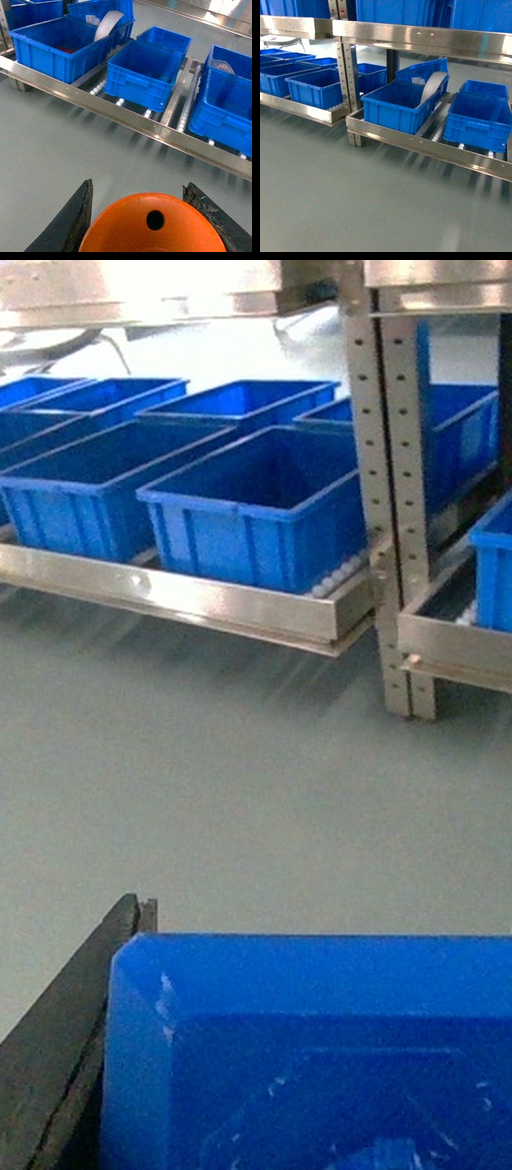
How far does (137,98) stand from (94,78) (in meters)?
0.298

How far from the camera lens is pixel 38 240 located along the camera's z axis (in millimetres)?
65

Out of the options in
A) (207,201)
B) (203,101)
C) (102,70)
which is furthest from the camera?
(102,70)

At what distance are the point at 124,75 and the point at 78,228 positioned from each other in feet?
3.169

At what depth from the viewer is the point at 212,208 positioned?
0.083 metres

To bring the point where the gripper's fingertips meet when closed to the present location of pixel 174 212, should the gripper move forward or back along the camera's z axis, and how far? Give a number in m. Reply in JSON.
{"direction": "back", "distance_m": 0.033}

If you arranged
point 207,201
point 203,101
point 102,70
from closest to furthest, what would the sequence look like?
point 207,201, point 203,101, point 102,70

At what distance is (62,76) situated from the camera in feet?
3.378

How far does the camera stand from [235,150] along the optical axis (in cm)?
101.6

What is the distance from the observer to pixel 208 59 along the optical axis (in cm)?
134.3

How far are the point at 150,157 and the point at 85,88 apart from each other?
1.841 feet

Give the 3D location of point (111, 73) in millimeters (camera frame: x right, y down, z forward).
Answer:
(-70, -249, 1003)

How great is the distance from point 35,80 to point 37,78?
0.020m

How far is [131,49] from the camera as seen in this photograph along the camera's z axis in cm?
132.1

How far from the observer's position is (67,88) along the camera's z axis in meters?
1.035

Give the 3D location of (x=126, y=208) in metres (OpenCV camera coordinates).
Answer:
(0.000, 0.027, 0.067)

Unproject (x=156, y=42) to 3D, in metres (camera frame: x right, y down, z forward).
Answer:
(0.242, -0.678, 1.719)

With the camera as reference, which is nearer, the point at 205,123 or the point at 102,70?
the point at 205,123

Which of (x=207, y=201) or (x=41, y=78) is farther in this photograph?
(x=41, y=78)

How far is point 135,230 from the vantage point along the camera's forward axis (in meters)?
0.064

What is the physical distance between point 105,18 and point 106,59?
0.792ft

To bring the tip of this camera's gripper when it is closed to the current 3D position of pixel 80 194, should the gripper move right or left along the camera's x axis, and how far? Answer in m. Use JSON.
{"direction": "left", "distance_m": 0.026}

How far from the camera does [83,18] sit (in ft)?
4.517

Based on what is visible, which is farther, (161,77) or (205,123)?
(161,77)

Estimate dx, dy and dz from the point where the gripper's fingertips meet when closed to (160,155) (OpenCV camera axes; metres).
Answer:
(0.205, 0.155, 1.198)

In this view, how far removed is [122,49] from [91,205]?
1.153 metres

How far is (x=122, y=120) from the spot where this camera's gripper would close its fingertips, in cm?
93.0
